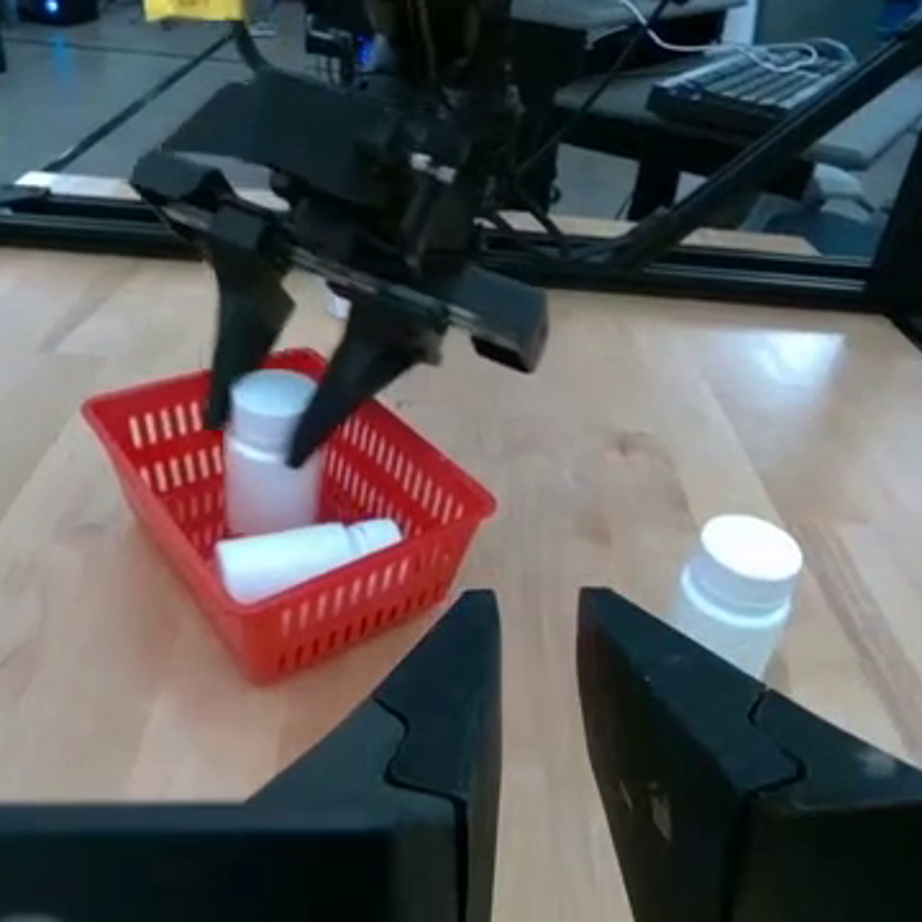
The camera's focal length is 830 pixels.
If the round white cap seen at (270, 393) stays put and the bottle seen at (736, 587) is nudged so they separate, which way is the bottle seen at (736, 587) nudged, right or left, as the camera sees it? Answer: right
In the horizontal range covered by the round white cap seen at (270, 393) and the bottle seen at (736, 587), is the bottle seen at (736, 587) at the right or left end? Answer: right
